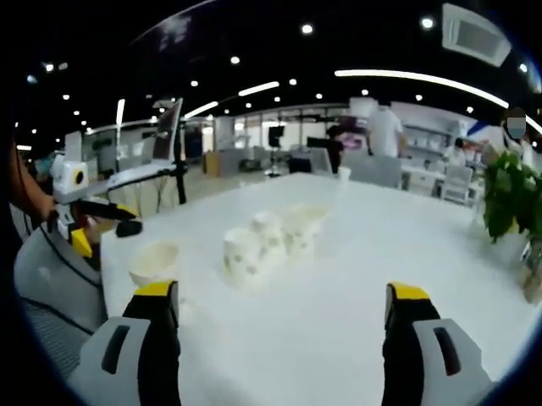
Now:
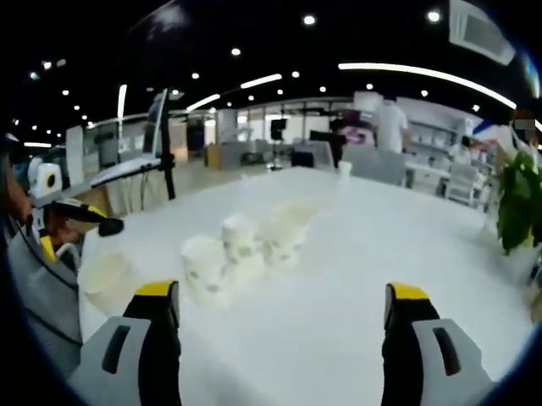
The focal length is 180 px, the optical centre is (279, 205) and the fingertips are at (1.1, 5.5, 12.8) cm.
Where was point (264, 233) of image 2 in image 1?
[287, 226]
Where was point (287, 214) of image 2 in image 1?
[303, 212]
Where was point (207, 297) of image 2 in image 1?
[244, 279]
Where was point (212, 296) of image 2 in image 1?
[249, 278]
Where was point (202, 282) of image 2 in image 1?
[243, 264]
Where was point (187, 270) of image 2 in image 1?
[230, 254]
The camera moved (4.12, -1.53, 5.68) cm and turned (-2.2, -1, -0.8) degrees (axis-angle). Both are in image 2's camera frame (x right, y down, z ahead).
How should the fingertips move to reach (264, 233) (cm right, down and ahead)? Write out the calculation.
In image 1: (287, 226)
Lens distortion: small
With the camera's turn undone = (287, 226) rotated by (2.2, 1, 0.8) degrees = (290, 219)
Shift in x = 290 - 264 = 26 px
Pixels from centre = 290 - 279 = 11 px
Depth = (focal length * move right - pixels from centre * move ahead) / shift = (180 * 4.12 - 11 * 5.68) / 26 = (741.6 - 62.48) / 26 = 679.12 / 26 = 26.1 cm
Right of the camera = (x - centre x) * depth / focal length = (264 - 279) * 26.1 / 180 = -2.2 cm
Down from the camera = (y - centre y) * depth / focal length = (233 - 205) * 26.1 / 180 = 4.1 cm
From the fingertips = (right, down, depth) - fingertips = (-2.2, 4.1, 26.1) - (1.1, 5.5, 12.8) = (-3.3, -1.4, 13.3) cm
Is that point where the fingertips would close? no
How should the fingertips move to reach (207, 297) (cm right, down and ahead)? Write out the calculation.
In image 1: (244, 279)
Lens distortion: too large to triangulate
Depth by eye ≈ 19.1 cm
Right of the camera ≈ -9.1 cm
Down from the camera ≈ 11.5 cm
From the fingertips = (right, down, depth) - fingertips = (-9.1, 11.5, 19.1) - (1.1, 5.5, 12.8) = (-10.2, 6.0, 6.3) cm
Is that point where the fingertips would close? no
